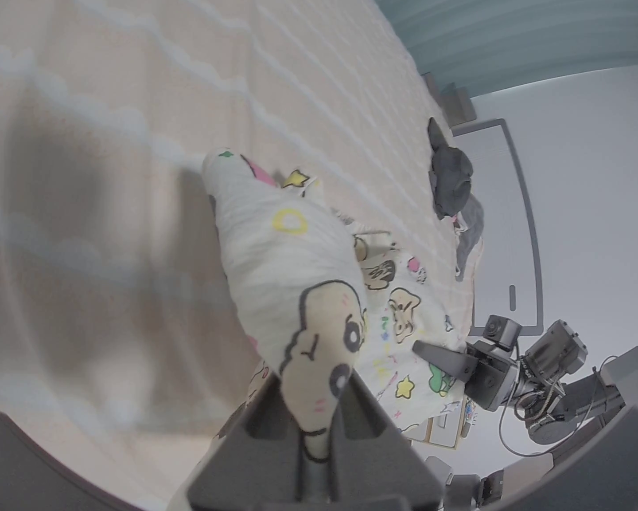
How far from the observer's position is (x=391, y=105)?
1.531 ft

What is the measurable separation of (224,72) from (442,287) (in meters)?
0.718

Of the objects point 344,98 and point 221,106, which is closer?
point 221,106

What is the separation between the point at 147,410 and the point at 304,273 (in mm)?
125

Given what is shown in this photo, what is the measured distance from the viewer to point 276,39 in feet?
0.623

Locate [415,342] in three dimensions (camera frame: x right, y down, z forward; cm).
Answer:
(9.0, 8.3, 20.2)

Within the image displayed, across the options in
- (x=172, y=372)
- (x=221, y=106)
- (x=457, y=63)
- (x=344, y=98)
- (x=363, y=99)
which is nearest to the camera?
(x=172, y=372)

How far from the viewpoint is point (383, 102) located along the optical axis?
0.423 meters

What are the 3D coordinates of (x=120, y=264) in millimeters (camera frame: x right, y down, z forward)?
(-102, 7, 96)

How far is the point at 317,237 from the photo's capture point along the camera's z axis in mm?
78

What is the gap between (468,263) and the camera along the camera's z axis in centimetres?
106.5

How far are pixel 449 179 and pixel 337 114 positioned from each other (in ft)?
1.807

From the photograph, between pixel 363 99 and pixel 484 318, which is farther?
pixel 484 318

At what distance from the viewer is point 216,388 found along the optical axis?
13.0 centimetres

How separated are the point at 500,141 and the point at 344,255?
6.238 feet

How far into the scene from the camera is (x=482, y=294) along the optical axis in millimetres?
1247

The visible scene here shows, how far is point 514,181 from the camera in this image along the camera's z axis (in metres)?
1.176

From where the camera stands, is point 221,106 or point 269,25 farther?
point 269,25

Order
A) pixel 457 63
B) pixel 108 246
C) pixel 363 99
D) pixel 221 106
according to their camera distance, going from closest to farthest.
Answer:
pixel 108 246 < pixel 221 106 < pixel 363 99 < pixel 457 63

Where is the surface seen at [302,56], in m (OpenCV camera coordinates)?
(-0.019, -0.245, 0.223)

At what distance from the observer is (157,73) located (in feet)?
0.339

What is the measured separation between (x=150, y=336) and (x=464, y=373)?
261 mm

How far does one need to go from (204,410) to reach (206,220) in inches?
4.74
